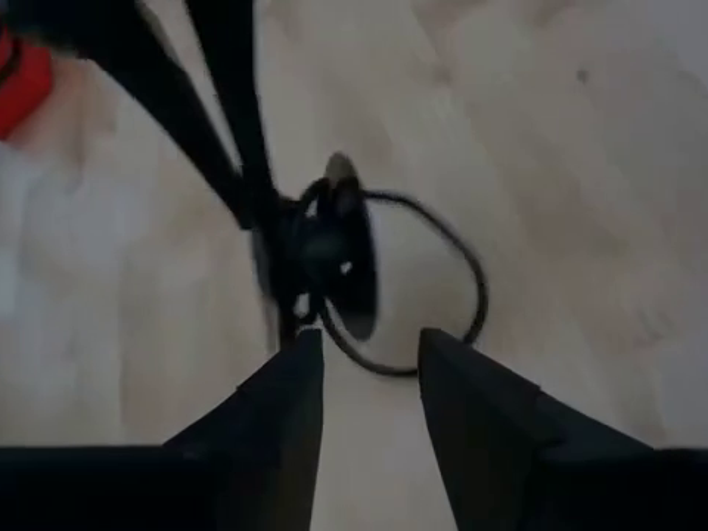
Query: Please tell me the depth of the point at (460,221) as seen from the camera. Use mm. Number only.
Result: 235
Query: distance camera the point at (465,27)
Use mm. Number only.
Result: 277
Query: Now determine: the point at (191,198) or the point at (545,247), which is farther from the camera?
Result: point at (191,198)
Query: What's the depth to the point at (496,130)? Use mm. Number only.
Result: 244
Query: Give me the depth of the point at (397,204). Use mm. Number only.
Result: 255
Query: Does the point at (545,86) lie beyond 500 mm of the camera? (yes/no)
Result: No.
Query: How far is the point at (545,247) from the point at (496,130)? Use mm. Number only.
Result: 68
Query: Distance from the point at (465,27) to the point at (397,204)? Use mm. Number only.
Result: 113
